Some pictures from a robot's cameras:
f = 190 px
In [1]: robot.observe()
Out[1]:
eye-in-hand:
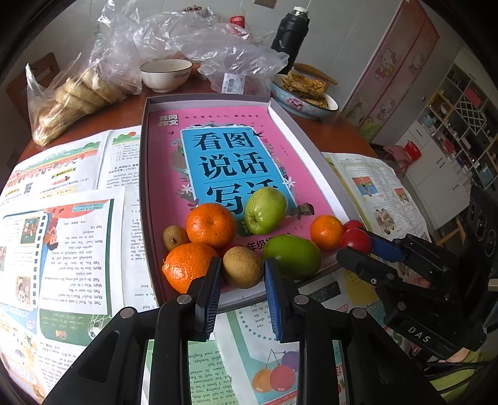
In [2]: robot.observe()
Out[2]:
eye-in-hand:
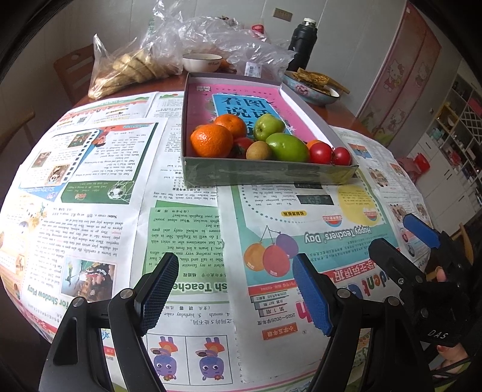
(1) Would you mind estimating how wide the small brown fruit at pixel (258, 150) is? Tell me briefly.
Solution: Around 1.0 inches across.
